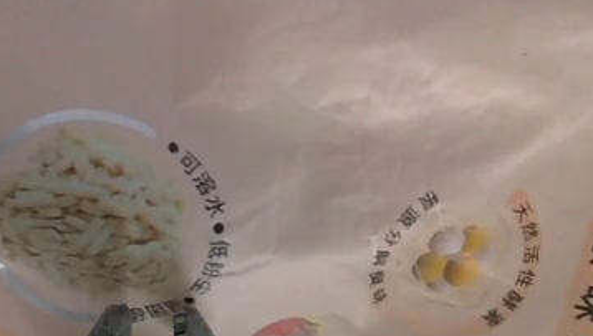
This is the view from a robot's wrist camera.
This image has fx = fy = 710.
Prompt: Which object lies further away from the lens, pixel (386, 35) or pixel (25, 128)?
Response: Pixel (386, 35).

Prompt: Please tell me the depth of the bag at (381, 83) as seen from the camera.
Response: 195 mm.

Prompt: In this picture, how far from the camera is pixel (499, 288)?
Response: 209 mm.

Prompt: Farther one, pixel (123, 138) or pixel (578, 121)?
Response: Pixel (578, 121).

